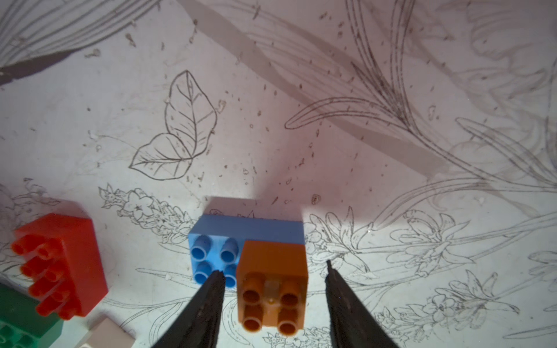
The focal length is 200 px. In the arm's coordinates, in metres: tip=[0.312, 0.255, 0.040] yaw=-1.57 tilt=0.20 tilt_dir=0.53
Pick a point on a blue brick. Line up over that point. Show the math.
Blue brick: pixel (241, 228)
Where the gripper would land: (275, 281)
Error right in the image ≈ -0.021 m
Error up in the image ≈ 0.014 m
Image right, in the arm's axes = (cos(yaw), sin(yaw)) = (cos(-1.57), sin(-1.57)) = (0.001, -1.000)
Image up, in the arm's axes = (-sin(yaw), cos(yaw)) = (1.000, 0.001)
Move = error right × image right + error up × image up = -0.021 × (0.001, -1.000) + 0.014 × (1.000, 0.001) = (0.014, 0.021) m
New position = tip + move = (0.312, 0.255) + (0.014, 0.021) = (0.326, 0.276) m
Length of the move = √(0.014² + 0.021²) = 0.025 m
Lined up to begin with (within 0.02 m)? 0.025 ≥ 0.02, so no
